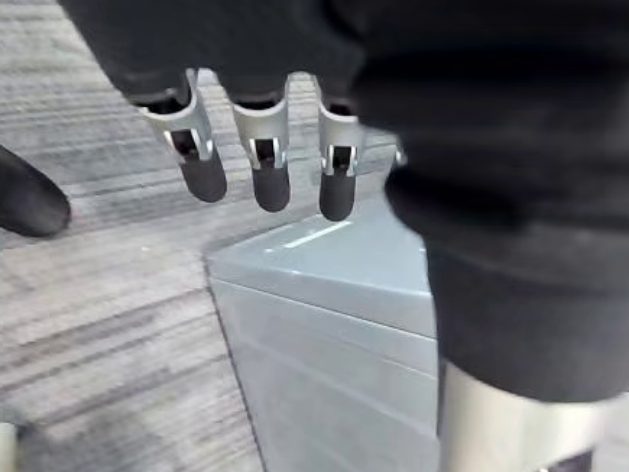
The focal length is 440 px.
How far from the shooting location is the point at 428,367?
0.24 m

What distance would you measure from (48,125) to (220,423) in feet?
1.38

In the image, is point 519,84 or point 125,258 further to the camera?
point 125,258

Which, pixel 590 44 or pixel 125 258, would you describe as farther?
pixel 125 258

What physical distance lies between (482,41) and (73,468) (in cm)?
62.1

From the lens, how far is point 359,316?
29.4 cm

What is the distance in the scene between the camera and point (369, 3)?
0.05 metres

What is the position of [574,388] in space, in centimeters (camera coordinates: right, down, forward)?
(3.6, 2.1, 5.7)

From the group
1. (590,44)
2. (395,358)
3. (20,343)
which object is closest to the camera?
(590,44)

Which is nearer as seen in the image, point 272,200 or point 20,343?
point 272,200

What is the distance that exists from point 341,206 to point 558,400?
0.14 m

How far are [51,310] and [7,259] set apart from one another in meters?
0.07

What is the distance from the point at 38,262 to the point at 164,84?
485 millimetres

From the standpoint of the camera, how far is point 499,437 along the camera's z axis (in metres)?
0.07

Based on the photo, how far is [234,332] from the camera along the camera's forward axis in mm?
551

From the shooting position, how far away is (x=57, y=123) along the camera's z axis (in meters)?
0.51

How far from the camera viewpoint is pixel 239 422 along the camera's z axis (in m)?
0.61

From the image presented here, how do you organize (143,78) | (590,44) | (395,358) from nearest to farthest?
1. (590,44)
2. (143,78)
3. (395,358)

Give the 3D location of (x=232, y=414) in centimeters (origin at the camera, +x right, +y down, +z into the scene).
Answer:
(-12.0, 25.6, 60.6)

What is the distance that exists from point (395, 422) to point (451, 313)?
248 millimetres

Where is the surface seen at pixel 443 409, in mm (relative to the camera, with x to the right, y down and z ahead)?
(23, 32, 76)

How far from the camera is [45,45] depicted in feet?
1.65

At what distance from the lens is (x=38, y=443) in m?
0.49
